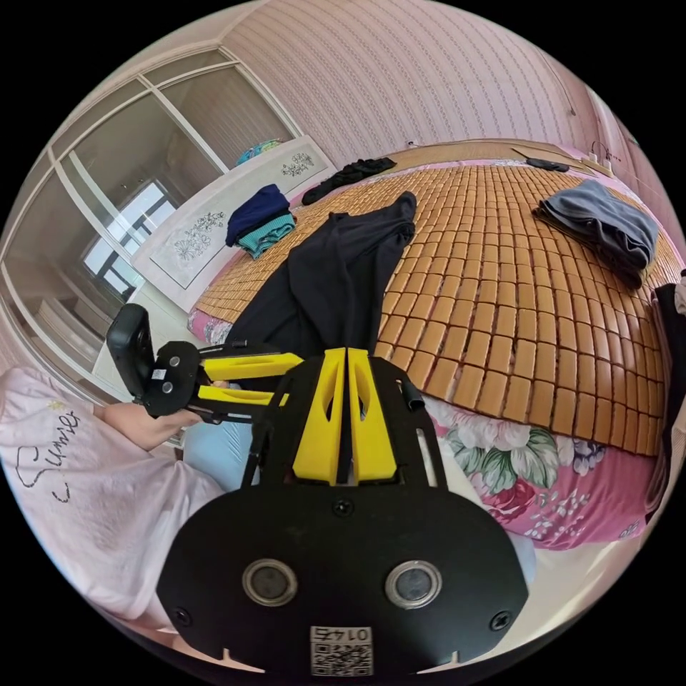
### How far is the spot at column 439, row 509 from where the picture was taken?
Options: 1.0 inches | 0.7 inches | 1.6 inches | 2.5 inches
1.6 inches

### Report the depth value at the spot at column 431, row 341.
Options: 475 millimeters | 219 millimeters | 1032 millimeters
219 millimeters

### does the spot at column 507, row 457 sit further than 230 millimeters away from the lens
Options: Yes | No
No

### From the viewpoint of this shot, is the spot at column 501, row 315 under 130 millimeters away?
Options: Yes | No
No

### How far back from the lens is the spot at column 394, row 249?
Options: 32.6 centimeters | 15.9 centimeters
32.6 centimeters

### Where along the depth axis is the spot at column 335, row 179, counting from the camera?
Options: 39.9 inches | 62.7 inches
39.9 inches

